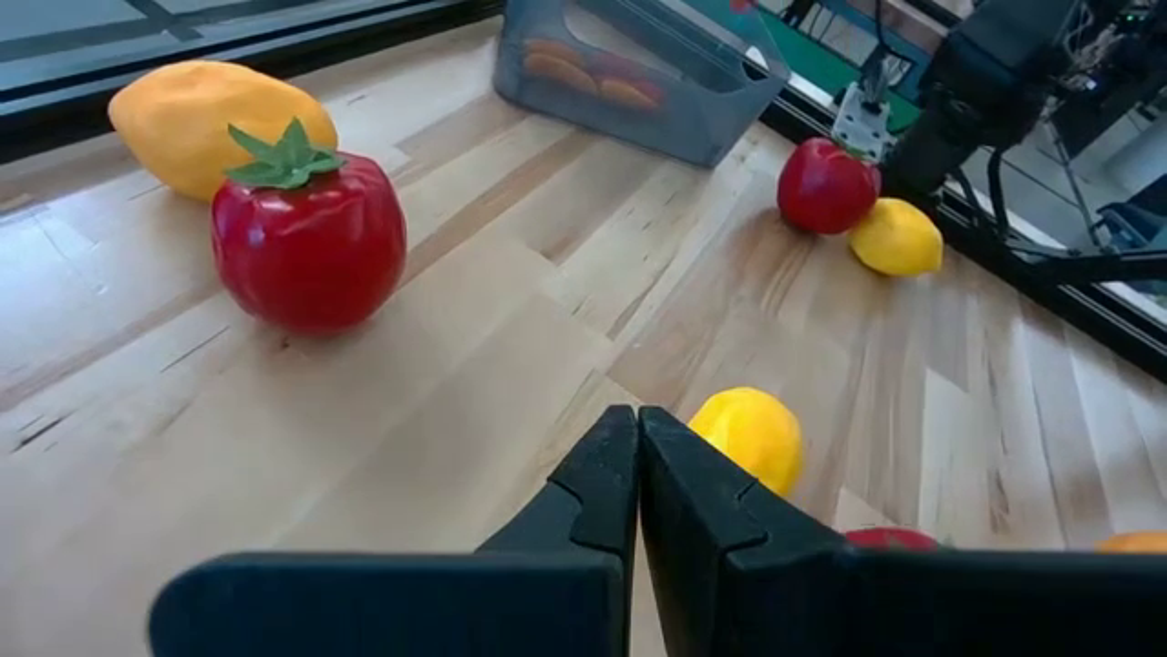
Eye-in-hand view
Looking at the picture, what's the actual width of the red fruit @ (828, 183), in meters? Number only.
0.064
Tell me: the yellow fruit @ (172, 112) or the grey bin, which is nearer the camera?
yellow fruit
